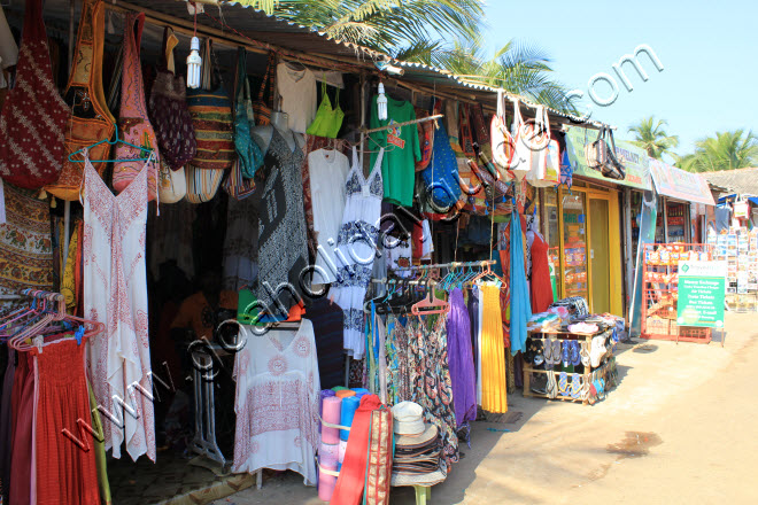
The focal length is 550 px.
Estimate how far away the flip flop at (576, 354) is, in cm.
632.8
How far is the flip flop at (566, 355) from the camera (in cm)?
635.5
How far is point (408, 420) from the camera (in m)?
3.79
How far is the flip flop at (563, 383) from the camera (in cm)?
647.7
